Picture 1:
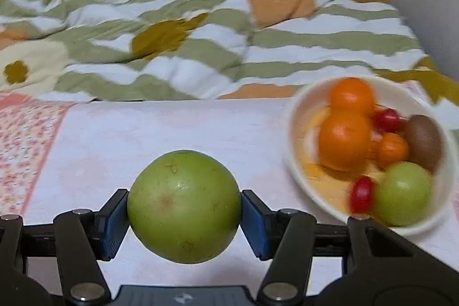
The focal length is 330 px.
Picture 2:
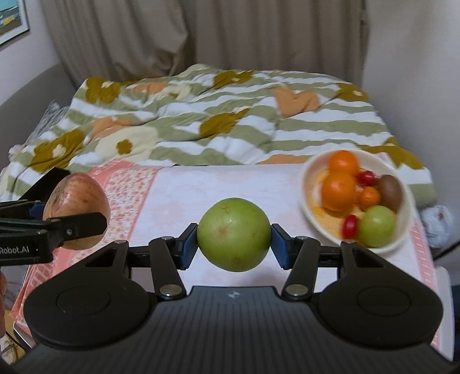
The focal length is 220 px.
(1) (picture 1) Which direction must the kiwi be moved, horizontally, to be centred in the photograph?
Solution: left
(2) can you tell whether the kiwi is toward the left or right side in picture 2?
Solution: right
